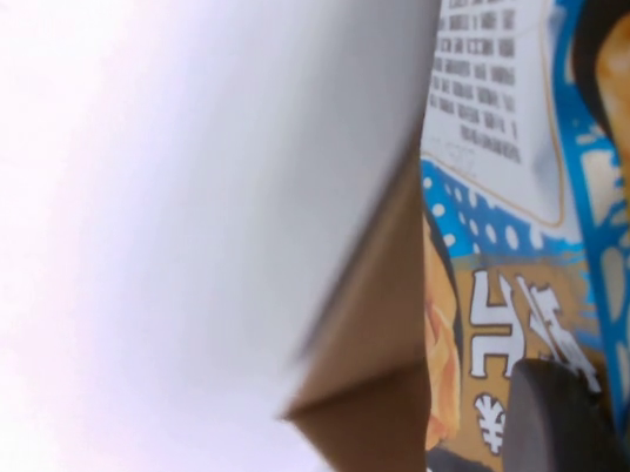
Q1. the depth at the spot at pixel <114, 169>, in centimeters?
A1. 21.3 cm

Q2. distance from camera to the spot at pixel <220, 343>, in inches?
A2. 12.5 in

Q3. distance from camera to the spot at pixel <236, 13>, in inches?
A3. 8.0 in

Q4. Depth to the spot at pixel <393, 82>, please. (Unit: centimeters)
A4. 26.3 cm

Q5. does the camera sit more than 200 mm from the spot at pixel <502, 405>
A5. no

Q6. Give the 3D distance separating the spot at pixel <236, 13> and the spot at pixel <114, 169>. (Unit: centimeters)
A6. 5.9 cm

